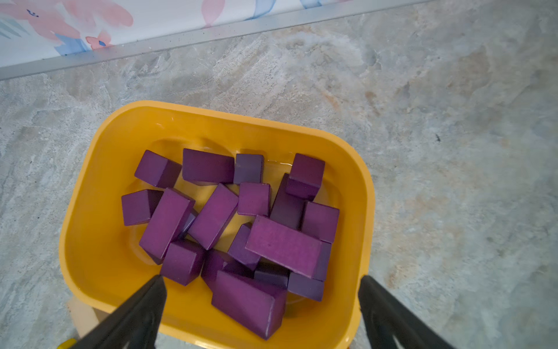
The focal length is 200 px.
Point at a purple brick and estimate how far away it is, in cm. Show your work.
Location: (248, 299)
Endpoints: (213, 295), (282, 316)
Apparent size = sqrt((282 - 213)^2 + (316 - 295)^2) = 72 px
Actual size: about 5.5 cm
Distance from the camera = focal length * actual size / apparent size = 200 * 5.5 / 72 = 15.3 cm
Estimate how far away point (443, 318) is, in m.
0.168
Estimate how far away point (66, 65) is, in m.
0.266
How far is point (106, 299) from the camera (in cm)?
14.5
